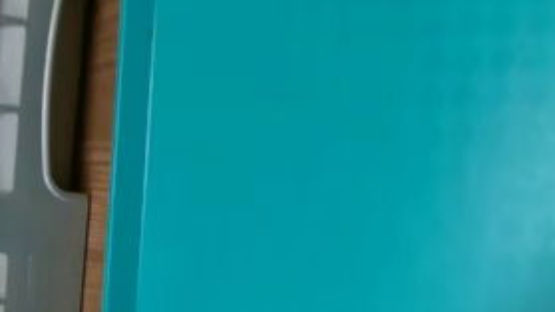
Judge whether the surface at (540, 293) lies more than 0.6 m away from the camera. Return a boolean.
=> False
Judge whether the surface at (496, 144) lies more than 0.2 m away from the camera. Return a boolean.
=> True
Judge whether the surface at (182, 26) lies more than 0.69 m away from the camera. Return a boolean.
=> False
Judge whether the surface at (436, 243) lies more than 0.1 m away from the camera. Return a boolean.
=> True
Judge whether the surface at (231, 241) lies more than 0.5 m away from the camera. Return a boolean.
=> False
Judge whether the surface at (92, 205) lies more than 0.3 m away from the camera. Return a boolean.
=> True
